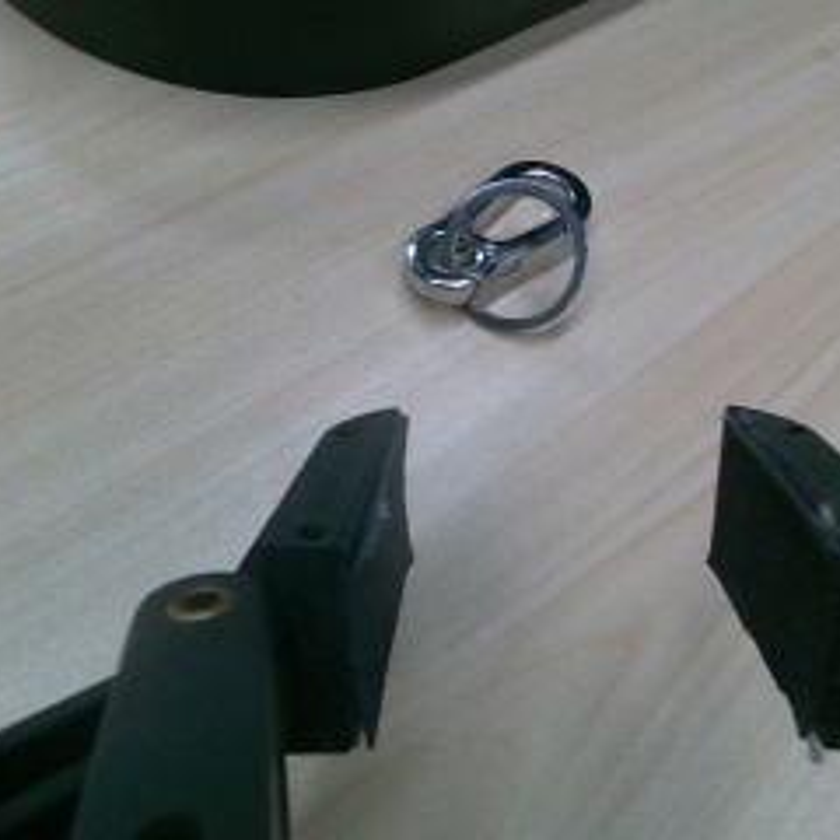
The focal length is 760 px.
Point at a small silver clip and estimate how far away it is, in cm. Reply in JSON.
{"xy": [456, 257], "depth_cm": 15.8}
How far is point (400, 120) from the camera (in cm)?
17.9
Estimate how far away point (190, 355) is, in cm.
14.4
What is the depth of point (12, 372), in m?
0.136
